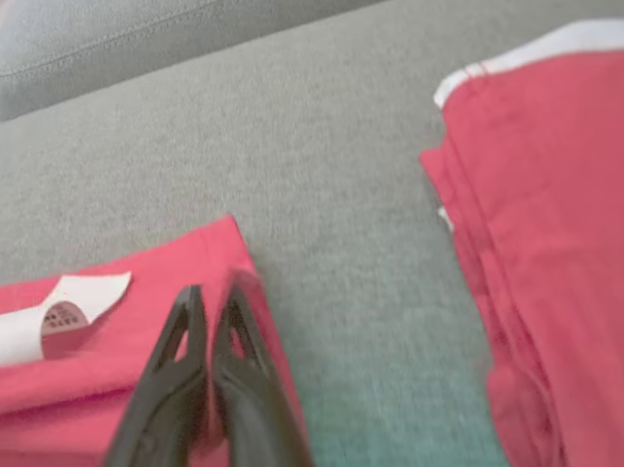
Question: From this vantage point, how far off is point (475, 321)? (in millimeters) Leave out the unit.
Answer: 147

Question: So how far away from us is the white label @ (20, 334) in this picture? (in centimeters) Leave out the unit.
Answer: 14.5

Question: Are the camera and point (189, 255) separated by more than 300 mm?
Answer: no

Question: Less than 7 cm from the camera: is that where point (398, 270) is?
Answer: no

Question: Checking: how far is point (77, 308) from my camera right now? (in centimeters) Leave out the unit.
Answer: 15.3

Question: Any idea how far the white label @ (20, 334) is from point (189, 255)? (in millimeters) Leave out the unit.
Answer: 65

